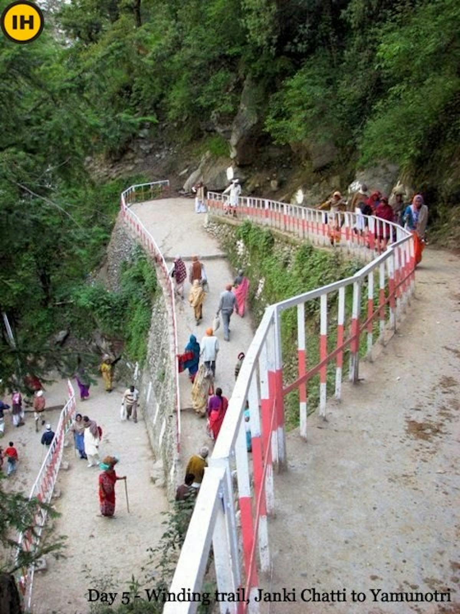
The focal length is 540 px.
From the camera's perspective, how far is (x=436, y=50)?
13766 millimetres

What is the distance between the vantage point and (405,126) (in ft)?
50.8

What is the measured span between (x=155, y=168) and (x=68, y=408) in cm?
2051

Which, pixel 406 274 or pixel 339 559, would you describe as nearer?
pixel 339 559

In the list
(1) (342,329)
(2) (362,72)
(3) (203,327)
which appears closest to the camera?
(1) (342,329)

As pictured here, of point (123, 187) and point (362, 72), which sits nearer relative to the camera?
point (362, 72)

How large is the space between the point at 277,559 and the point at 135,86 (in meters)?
35.1

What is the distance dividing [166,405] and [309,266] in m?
4.86

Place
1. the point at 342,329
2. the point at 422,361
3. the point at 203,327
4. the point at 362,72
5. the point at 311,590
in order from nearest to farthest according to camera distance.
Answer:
the point at 311,590 < the point at 342,329 < the point at 422,361 < the point at 203,327 < the point at 362,72

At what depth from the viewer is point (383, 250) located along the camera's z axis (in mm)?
11328

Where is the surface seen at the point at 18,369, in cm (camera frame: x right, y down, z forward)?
(-344, 101, 875)

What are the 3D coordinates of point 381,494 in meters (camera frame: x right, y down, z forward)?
(1.11, 1.36, 3.93)

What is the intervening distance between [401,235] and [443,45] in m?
6.36

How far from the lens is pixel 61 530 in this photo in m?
10.6

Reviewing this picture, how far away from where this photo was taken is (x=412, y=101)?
15.4 m

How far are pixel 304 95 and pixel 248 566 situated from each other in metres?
20.9

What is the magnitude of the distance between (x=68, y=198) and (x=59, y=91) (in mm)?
2023

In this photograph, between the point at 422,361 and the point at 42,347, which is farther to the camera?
the point at 42,347

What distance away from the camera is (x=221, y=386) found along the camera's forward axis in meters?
12.0

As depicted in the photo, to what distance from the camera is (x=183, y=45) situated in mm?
28328

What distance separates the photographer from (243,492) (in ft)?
8.25

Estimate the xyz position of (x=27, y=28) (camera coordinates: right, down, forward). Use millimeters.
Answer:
(-3240, -4434, 8594)

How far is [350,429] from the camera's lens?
4.88 m
